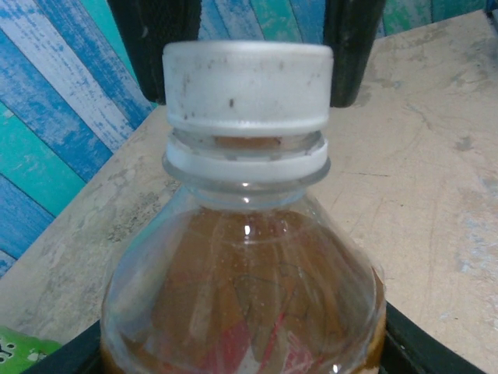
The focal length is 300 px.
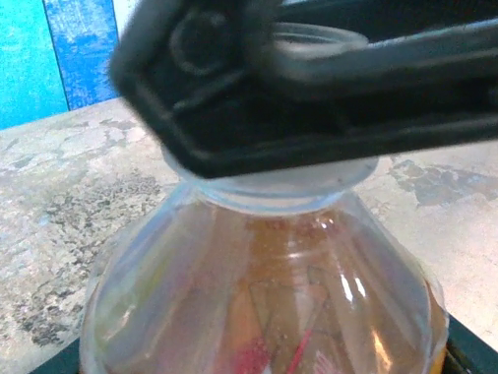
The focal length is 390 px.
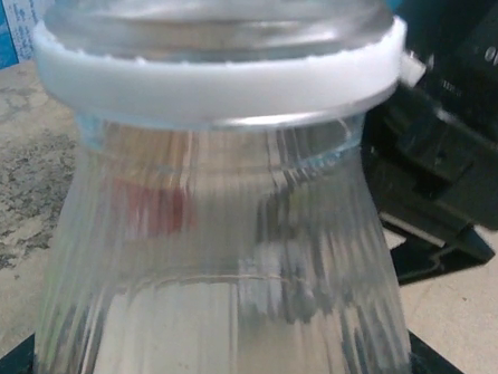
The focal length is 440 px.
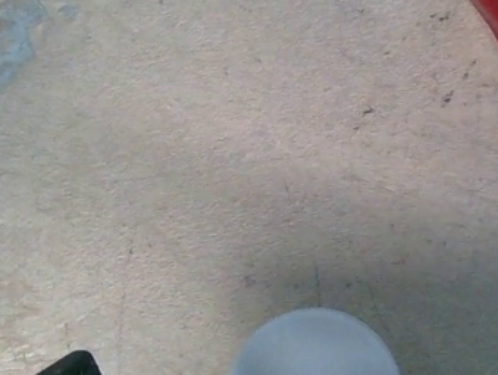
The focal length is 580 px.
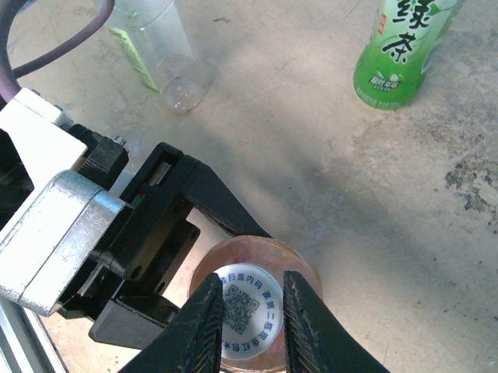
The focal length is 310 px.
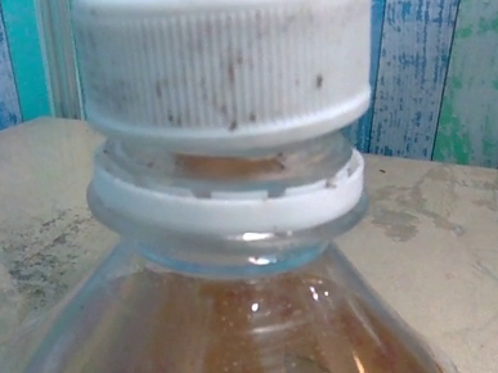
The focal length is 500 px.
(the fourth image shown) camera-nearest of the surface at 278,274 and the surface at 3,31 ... The surface at 278,274
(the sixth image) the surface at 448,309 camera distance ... 321 millimetres
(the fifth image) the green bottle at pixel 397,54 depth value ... 252 millimetres
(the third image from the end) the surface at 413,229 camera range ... 138 millimetres
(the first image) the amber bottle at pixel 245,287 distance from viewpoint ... 55 millimetres
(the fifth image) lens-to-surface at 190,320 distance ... 65 millimetres
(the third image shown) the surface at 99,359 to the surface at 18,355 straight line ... 14 millimetres
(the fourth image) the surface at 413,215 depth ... 139 millimetres
